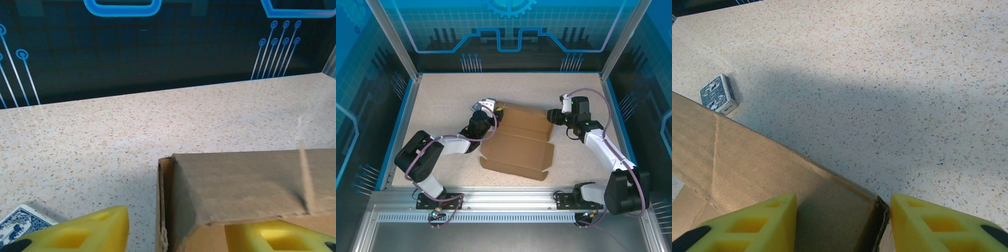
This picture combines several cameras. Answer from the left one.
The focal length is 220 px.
how much left or right till im lined up with the card pack located at (14, 223)
Report lengths in cm. Answer: That's 15.9 cm to the left.
Along the tool's pointing axis, how far past the tip is the card pack located at (14, 223), in cm? Answer: 8.2 cm ahead.
Teleop check: in the wrist view, should I jog up or down to line up with the card pack located at (14, 223), and how far, in cm? Answer: Nudge it 10.1 cm down.
